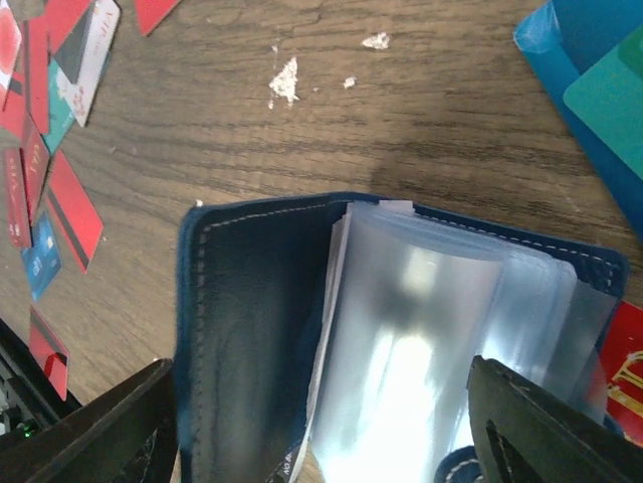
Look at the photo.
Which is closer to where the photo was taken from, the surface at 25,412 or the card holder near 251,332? The card holder near 251,332
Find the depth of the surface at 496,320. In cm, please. About 10.0 centimetres
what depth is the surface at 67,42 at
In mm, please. About 270 millimetres
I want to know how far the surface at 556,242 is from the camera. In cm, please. About 10.4 centimetres
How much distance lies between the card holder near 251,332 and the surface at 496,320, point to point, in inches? About 2.4 inches
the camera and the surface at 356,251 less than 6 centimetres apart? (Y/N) N
